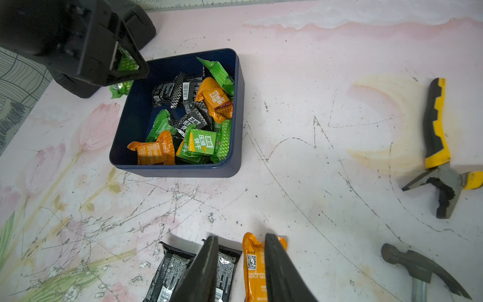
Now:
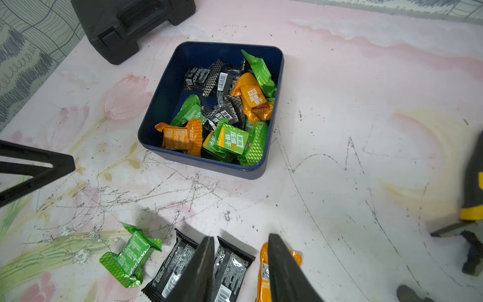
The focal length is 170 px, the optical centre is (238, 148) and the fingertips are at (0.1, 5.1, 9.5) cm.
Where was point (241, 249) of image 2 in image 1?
[227, 247]
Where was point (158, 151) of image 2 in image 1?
[134, 169]
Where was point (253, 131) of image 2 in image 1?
[220, 129]
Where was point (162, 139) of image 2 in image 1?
[137, 157]
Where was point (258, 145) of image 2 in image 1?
[226, 141]
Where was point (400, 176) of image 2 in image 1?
[366, 142]
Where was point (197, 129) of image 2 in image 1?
[168, 140]
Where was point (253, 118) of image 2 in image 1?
[218, 118]
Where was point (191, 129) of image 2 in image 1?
[163, 142]
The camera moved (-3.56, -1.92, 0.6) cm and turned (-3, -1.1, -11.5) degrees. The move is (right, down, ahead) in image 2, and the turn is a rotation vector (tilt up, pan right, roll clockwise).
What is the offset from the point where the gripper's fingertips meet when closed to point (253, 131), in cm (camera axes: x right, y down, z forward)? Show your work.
Match in image 1: (220, 129)
Lens distortion: small
With the camera's turn undone = (220, 129) rotated by (3, 1.1, 11.5) degrees = (228, 117)
Shift in x = 228 - 253 = -25 px
Pixels from centre = 228 - 238 = -10 px
Depth = (focal length · move right - pixels from centre · move ahead) / shift = (170 · (-3.56) - (-10) · 0.6) / (-25) = (-605.2 - (-6)) / (-25) = -599.2 / (-25) = 24.0 cm
Right of the camera = (x - centre x) · depth / focal length = (253 - 238) · 24.0 / 170 = 2.1 cm
Down from the camera = (y - centre y) · depth / focal length = (131 - 148) · 24.0 / 170 = -2.4 cm
From the fingertips = (right, down, depth) - fingertips = (2.1, -2.4, 24.0) - (0.1, 5.1, 9.5) = (2.0, -7.5, 14.5) cm
Between the fingers? no
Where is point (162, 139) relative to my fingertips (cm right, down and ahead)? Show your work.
Match in image 1: (137, 157)
Lens distortion: small
With the camera's turn undone = (137, 157) rotated by (3, 1.1, 11.5) degrees = (142, 128)
Shift in x = 142 - 162 = -20 px
Pixels from centre = 142 - 238 = -96 px
Depth = (focal length · move right - pixels from centre · move ahead) / shift = (170 · (-3.56) - (-96) · 0.6) / (-20) = (-605.2 - (-57.6)) / (-20) = -547.6 / (-20) = 27.4 cm
Right of the camera = (x - centre x) · depth / focal length = (162 - 238) · 27.4 / 170 = -12.2 cm
Down from the camera = (y - centre y) · depth / focal length = (139 - 148) · 27.4 / 170 = -1.5 cm
From the fingertips = (right, down, depth) - fingertips = (-12.2, -1.5, 27.4) - (0.1, 5.1, 9.5) = (-12.3, -6.6, 17.9) cm
Between the fingers? no
